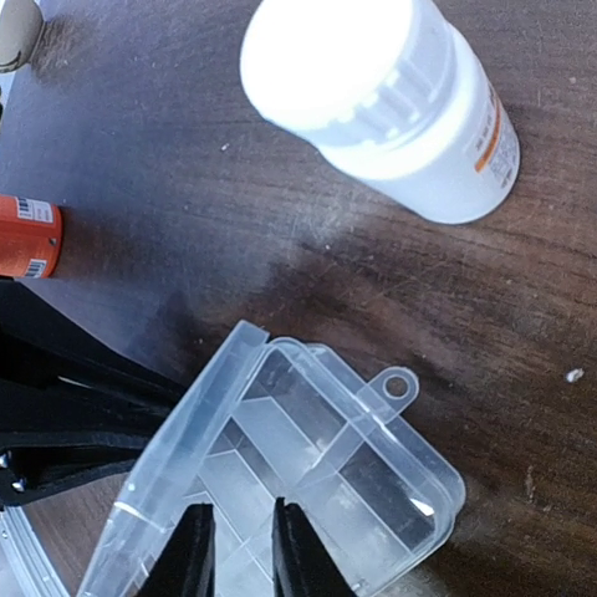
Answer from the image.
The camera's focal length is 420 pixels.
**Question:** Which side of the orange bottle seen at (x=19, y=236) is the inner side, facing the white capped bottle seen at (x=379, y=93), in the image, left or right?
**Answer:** right

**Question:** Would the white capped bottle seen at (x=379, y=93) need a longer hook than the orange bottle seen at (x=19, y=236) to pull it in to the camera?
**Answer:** no

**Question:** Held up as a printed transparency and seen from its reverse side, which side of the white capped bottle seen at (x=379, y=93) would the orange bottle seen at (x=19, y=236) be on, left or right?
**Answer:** right

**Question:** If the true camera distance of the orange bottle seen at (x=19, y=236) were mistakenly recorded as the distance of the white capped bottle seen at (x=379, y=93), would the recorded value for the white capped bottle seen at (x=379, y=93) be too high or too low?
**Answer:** too high

